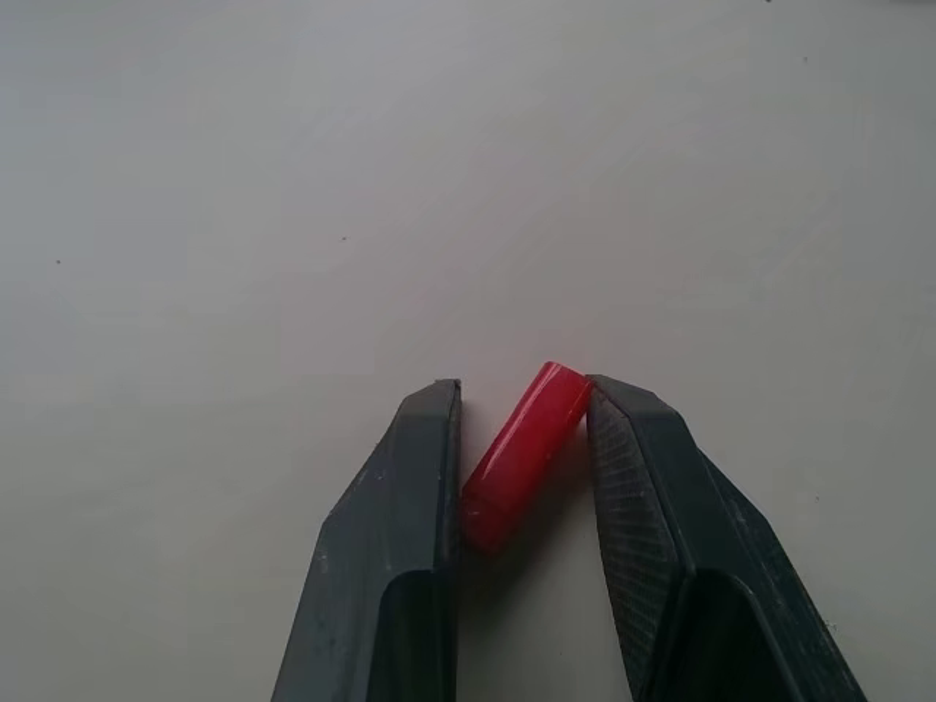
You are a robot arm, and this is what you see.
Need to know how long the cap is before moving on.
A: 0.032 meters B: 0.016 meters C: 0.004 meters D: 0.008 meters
A
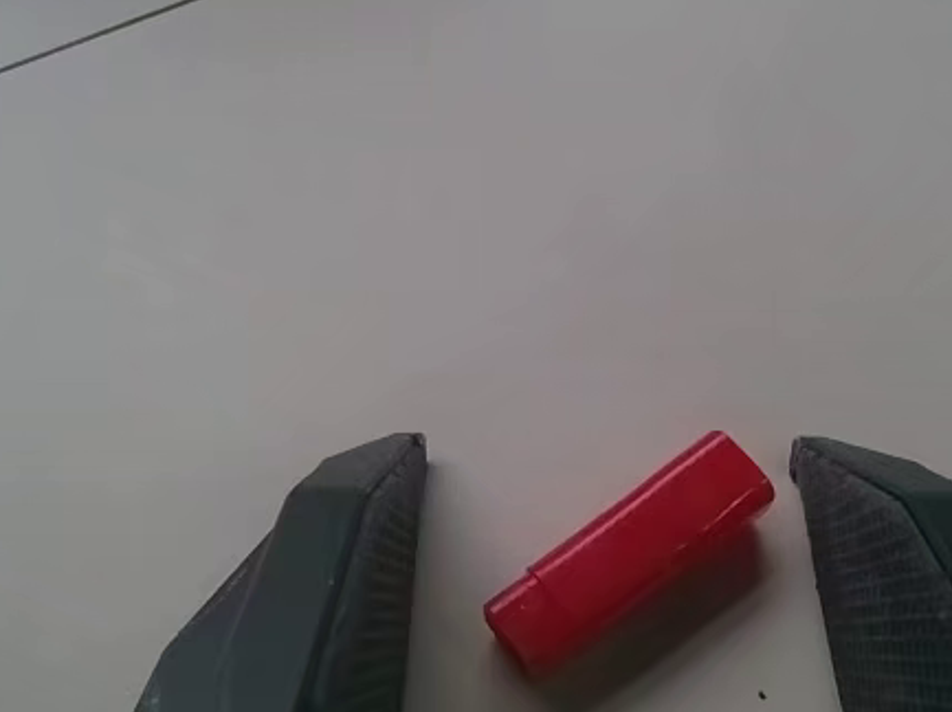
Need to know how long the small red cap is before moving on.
0.032 meters
